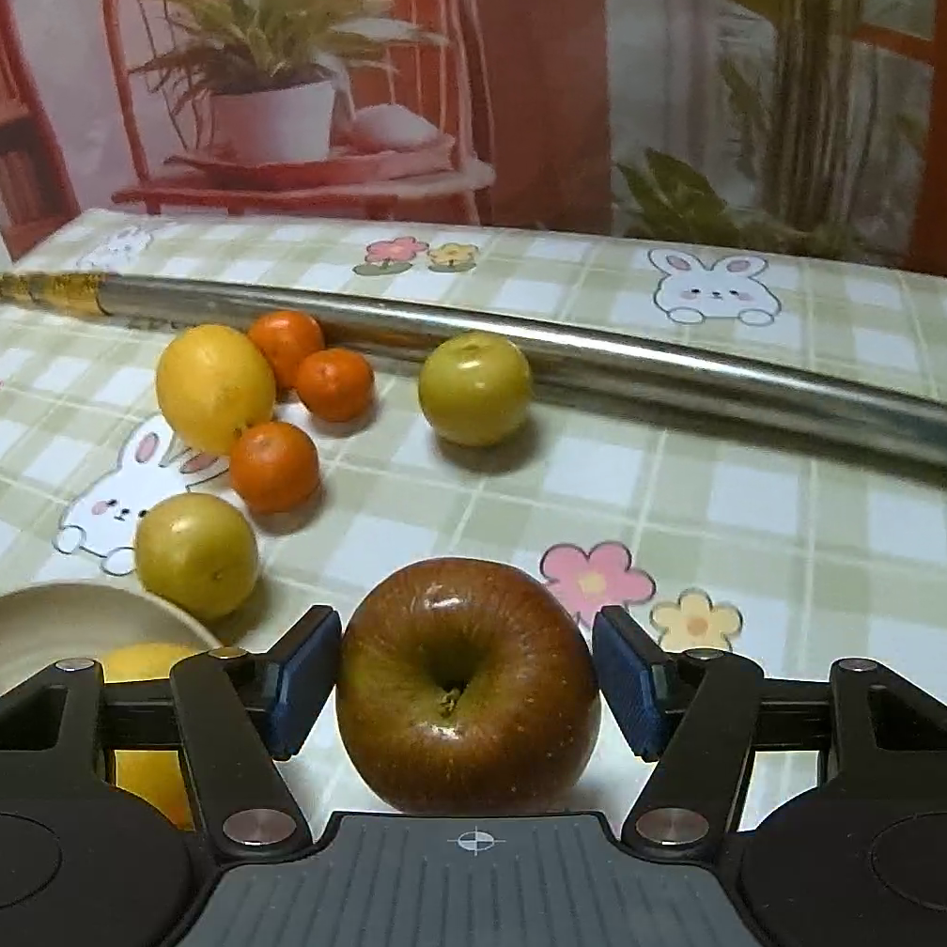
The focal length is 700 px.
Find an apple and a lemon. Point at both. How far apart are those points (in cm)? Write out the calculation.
Apple: pixel (476, 379), depth ≈ 27.3 cm
Lemon: pixel (215, 382), depth ≈ 28.3 cm
Gap across the image ≈ 11.0 cm
Depth gap = 28.3 − 27.3 = 1.0 cm
Straight-line distance = √(gap across the image² + depth gap²) = √(11.0² + 1.0²) = 11.0 cm
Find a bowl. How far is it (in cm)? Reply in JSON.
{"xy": [17, 632], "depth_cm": 22.8}
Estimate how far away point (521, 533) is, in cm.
26.3
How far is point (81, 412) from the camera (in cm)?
35.4
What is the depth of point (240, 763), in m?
0.068
